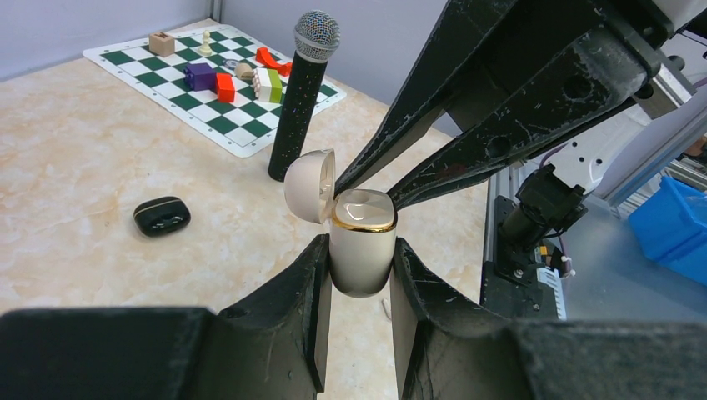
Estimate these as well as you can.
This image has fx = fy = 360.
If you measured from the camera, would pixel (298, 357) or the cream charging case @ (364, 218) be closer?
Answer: pixel (298, 357)
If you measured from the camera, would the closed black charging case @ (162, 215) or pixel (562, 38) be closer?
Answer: pixel (562, 38)
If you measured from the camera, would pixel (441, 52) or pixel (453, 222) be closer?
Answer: pixel (441, 52)
